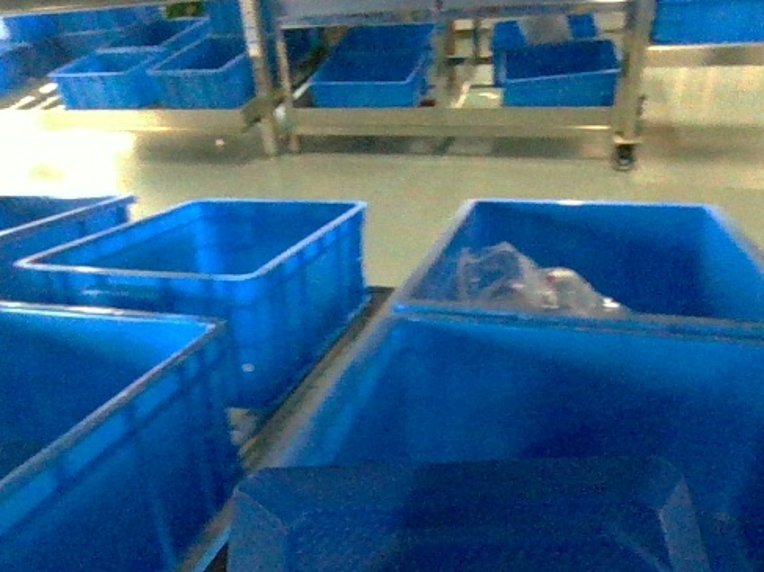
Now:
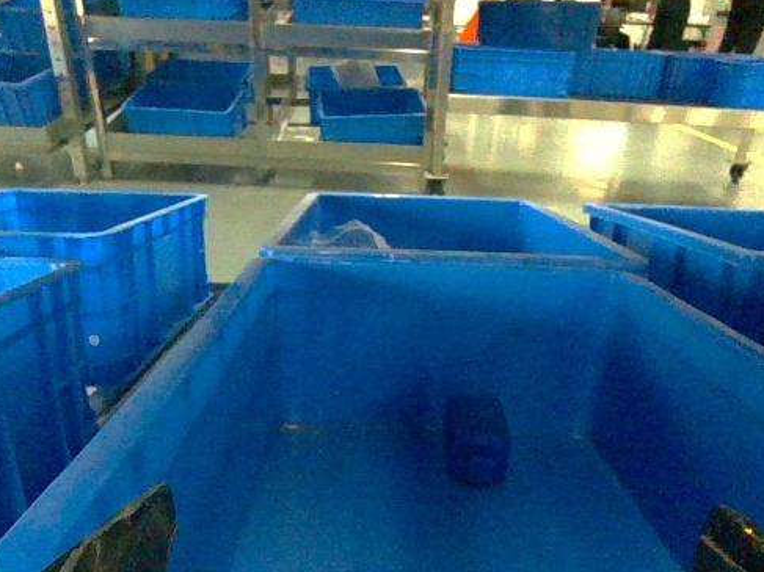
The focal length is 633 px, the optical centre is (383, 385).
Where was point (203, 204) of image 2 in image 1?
[362, 213]
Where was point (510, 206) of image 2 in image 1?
[692, 214]
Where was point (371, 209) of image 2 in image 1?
[531, 215]
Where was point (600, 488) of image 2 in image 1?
out of view
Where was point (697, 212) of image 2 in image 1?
out of view
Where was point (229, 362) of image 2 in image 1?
[335, 459]
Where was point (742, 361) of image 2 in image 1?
out of view
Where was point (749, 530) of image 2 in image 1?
on the gripper
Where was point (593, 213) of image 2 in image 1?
out of view
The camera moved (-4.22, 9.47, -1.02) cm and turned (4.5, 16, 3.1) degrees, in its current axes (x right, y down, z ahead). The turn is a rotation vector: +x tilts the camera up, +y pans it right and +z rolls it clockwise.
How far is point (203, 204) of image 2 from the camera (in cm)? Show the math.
In image 1: (362, 213)
Lens distortion: small
Corrected for the turn = (362, 213) rotated by (-4.5, -16, -3.1) degrees = (172, 265)
Shift in y = 265 - 204 = 61 px
Pixels from centre = 265 - 385 = -120 px
Depth = (focal length × move down - pixels from centre × move ahead) / shift = (633 × 9.47 - (-120) × (-1.02)) / 61 = (5994.51 - 122.4) / 61 = 5872.11 / 61 = 96.3 cm
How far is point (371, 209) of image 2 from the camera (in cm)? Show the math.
In image 1: (531, 215)
Lens distortion: small
Corrected for the turn = (531, 215) rotated by (-4.5, -16, -3.1) degrees = (343, 268)
Shift in y = 268 - 209 = 59 px
Pixels from centre = 268 - 385 = -117 px
Depth = (focal length × move down - pixels from centre × move ahead) / shift = (633 × 9.47 - (-117) × (-1.02)) / 59 = (5994.51 - 119.34) / 59 = 5875.17 / 59 = 99.6 cm
